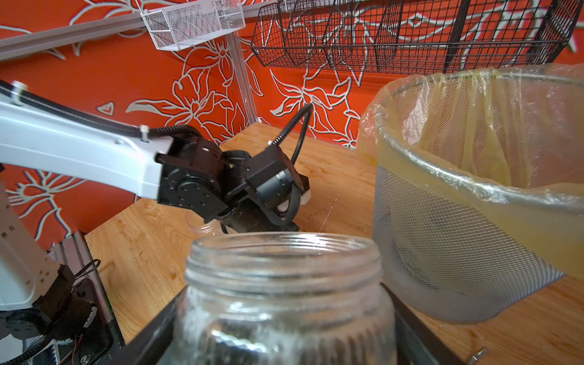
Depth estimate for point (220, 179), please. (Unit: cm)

Around 26.0 cm.

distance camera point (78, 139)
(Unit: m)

Around 0.202 m.

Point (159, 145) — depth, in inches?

Around 9.1 in.

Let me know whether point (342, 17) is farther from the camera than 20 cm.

Yes.

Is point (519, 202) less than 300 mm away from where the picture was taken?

Yes.

